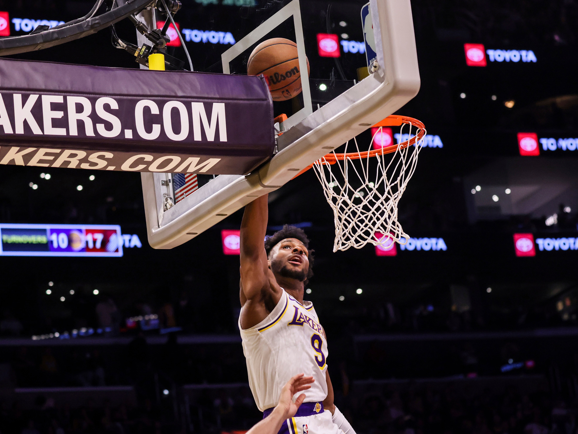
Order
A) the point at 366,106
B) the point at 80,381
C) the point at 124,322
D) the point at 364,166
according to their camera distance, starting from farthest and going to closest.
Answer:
the point at 124,322 > the point at 80,381 > the point at 364,166 > the point at 366,106

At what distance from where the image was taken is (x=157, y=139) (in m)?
5.39

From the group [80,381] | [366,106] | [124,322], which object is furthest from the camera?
[124,322]

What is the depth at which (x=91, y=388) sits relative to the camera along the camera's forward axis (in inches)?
1047

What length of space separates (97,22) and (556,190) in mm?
42585

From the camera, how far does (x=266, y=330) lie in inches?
308

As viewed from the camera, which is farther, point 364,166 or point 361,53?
point 364,166

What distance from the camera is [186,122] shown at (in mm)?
5466

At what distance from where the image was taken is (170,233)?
23.6ft

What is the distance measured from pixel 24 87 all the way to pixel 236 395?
912 inches

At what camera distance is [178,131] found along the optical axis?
545 centimetres

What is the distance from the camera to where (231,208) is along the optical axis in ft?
21.3

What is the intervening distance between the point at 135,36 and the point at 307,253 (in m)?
16.0

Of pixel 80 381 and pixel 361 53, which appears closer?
pixel 361 53

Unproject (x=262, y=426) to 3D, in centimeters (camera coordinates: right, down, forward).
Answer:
(-11, 85, 630)

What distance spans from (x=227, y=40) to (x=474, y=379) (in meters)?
26.7

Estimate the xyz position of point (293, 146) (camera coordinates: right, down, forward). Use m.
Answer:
(0.02, -0.26, 5.64)

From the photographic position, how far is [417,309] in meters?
41.1

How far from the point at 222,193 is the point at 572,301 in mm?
41559

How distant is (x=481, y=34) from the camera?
39038 millimetres

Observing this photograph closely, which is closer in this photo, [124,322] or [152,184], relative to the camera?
[152,184]

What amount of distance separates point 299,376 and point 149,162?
4.91 feet

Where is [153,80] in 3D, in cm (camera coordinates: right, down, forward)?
(-48, -48, 550)
